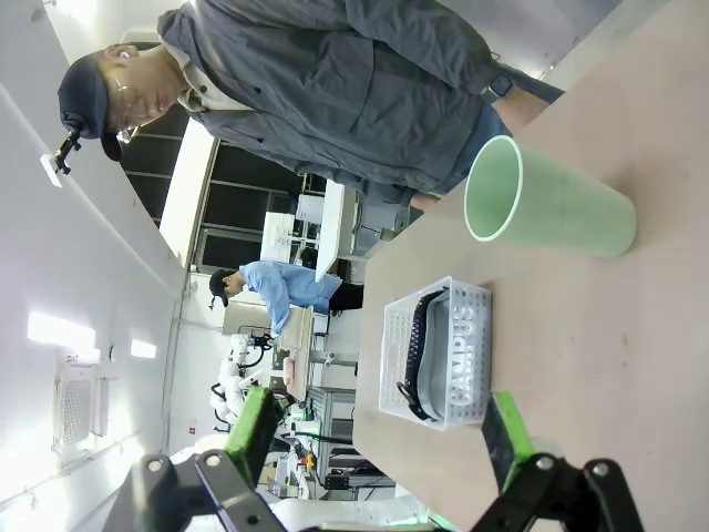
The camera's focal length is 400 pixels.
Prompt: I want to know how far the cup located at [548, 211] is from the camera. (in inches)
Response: Maybe 11 inches.

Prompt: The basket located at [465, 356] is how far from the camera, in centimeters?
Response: 52 centimeters or so.

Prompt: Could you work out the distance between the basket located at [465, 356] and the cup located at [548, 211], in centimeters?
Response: roughly 29 centimeters

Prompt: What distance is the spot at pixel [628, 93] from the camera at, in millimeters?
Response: 318 millimeters.

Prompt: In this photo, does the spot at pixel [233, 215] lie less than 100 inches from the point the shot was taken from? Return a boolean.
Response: False

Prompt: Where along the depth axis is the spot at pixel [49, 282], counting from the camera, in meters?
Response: It's 2.94 meters away.

